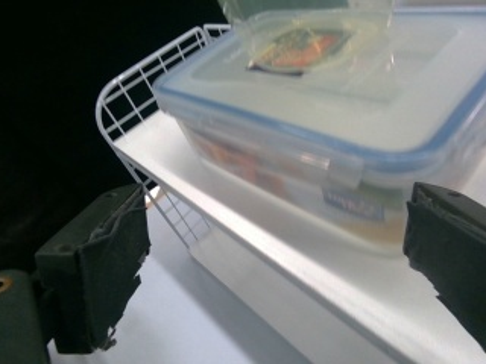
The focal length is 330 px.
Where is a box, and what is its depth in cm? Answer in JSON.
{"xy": [359, 125], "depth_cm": 13.4}
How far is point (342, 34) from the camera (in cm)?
19.3
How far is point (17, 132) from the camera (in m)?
1.061
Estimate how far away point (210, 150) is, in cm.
22.7
